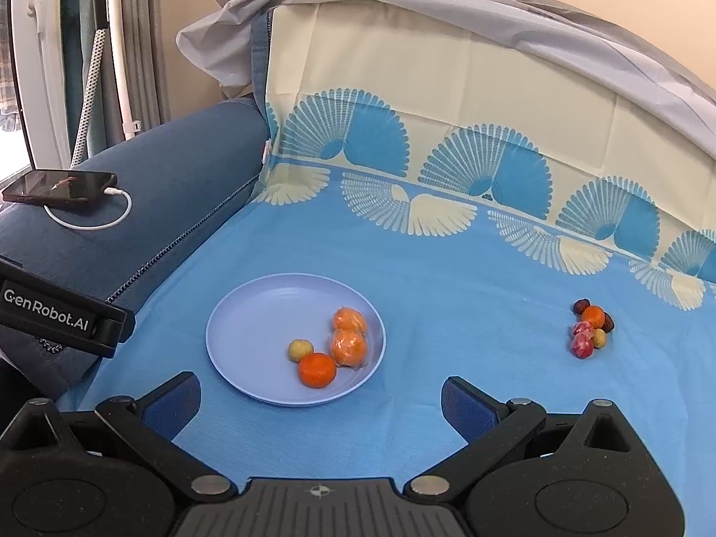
As for the dark phone at (x=63, y=189) and the blue cloth at (x=466, y=305), the farther away is the blue cloth.
The real width of the pale blue plate is roughly twenty centimetres.
The camera's distance to the pale blue plate comes out to forty-three centimetres.
